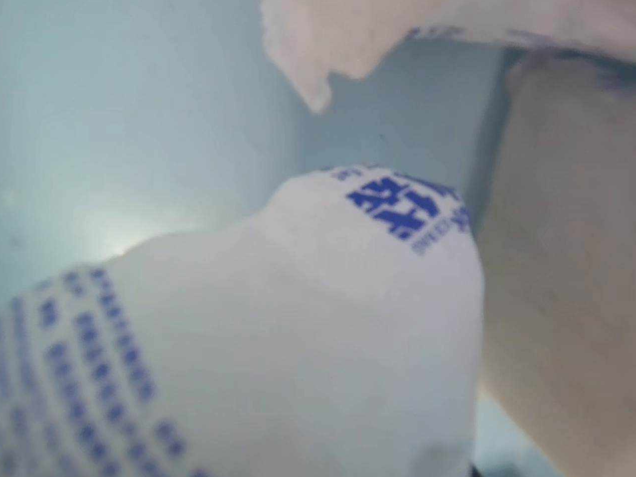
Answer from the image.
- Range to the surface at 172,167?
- 0.085m.
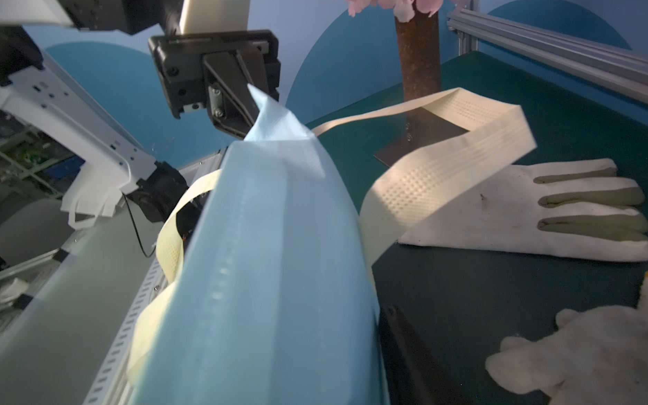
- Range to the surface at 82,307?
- 0.523m.
